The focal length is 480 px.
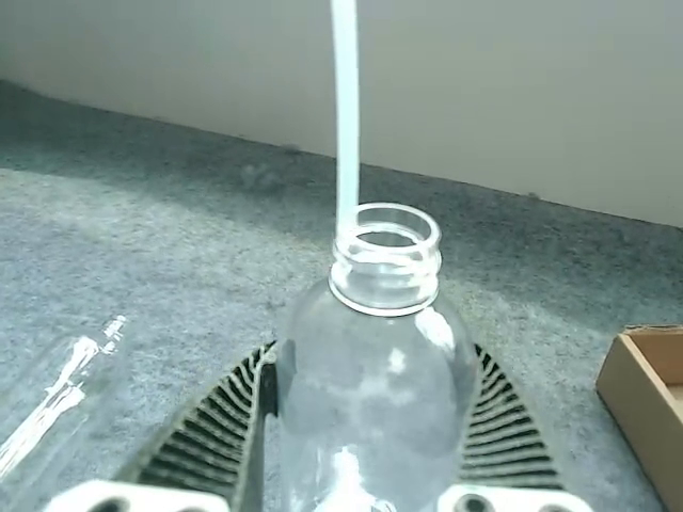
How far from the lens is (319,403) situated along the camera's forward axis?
112 mm

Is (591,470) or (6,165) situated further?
(6,165)

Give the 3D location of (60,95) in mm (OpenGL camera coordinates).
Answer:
(-366, 201, -602)

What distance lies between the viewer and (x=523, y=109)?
41.2cm

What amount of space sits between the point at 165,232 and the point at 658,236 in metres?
0.401

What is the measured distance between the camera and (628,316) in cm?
31.9

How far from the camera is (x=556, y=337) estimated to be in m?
0.300

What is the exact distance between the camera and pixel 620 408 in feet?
0.800

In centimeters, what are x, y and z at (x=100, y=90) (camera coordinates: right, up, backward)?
(-30.0, 19.8, -57.3)

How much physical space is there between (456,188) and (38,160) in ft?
1.326

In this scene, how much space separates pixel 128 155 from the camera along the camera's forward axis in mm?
485

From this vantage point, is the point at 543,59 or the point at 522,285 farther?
the point at 543,59

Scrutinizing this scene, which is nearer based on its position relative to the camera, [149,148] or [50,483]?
[50,483]

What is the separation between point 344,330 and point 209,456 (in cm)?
3.7

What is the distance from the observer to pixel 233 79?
500 millimetres

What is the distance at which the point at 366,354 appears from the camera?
0.351 feet

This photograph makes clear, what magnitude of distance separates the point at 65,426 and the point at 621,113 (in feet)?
1.421

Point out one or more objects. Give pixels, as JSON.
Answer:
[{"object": "dip tube", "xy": [344, 107]}]
